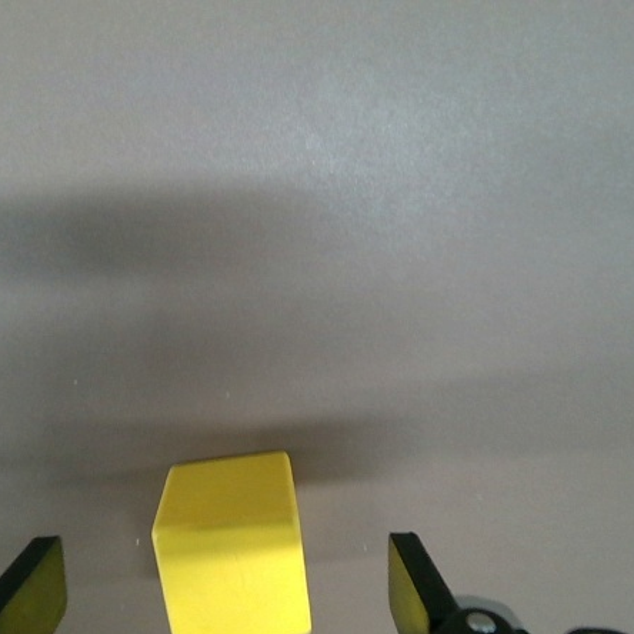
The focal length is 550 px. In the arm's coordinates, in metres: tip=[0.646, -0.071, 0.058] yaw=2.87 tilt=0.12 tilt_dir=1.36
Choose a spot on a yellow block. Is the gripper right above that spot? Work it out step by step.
Yellow block: at (226, 531)
Spot straight below the gripper: (230, 496)
Gap right in the image ≈ -0.001 m
Gap up in the image ≈ -0.007 m
Image right, in the arm's axes = (cos(yaw), sin(yaw)) = (cos(2.87), sin(2.87)) = (-0.963, 0.268)
Image up, in the arm's axes = (-sin(yaw), cos(yaw)) = (-0.268, -0.963)
Move = gap right × image right + gap up × image up = -0.001 × (-0.963, 0.268) + (-0.007) × (-0.268, -0.963) = (0.003, 0.006) m
Goal = tip + move = (0.646, -0.071) + (0.003, 0.006) = (0.649, -0.065) m
Length of the move = √(0.003² + 0.006²) = 0.007 m
Lined up (within 0.02 m)? 0.007 < 0.02, so yes
